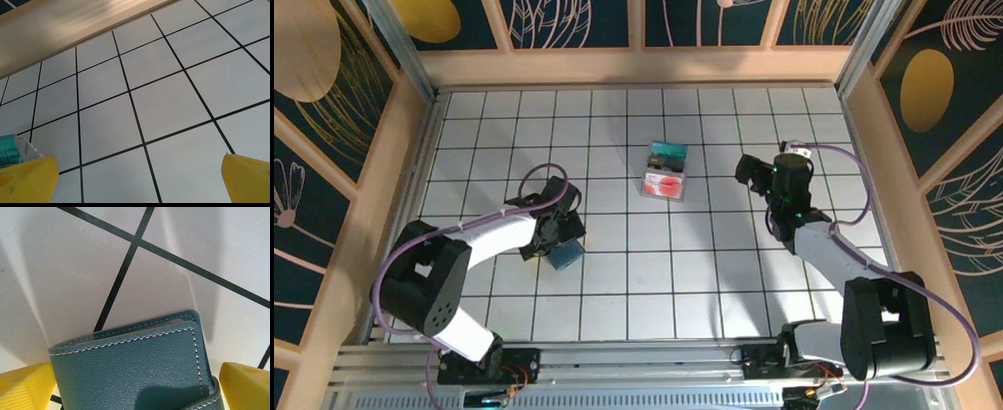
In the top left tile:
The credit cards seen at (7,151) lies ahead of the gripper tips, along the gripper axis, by 0.100 meters.
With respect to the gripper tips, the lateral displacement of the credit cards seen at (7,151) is 0.172 meters to the left.
